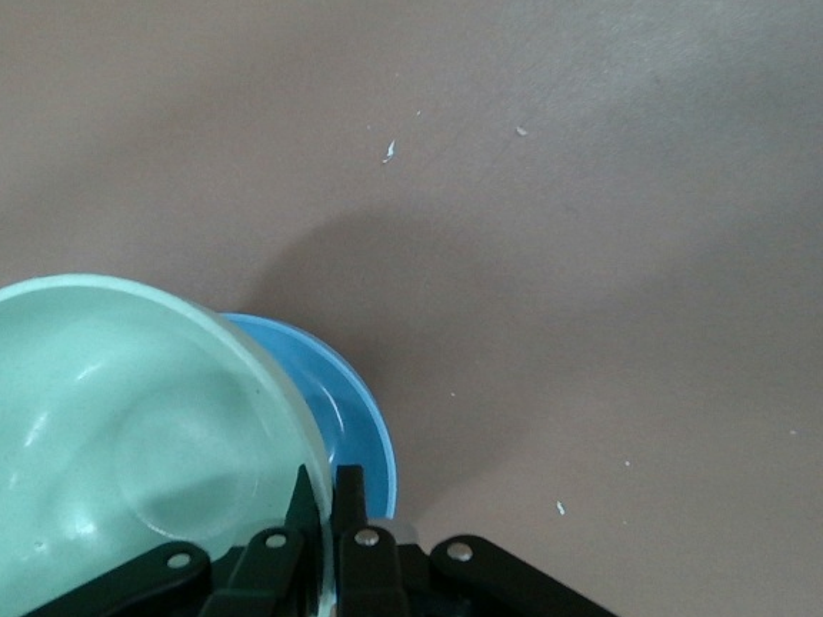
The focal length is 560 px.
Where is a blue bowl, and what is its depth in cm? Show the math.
Location: (339, 404)
Edge pixels: (275, 321), (396, 498)
Span in the image = sqrt((396 - 275)^2 + (498 - 321)^2) = 214 px
Real span ≈ 8.8 cm
Depth = focal length * real span / span in the image = 560 * 8.8 / 214 = 23.0 cm
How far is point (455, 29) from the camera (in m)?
0.242
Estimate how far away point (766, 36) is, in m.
0.226
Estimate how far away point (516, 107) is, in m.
0.242
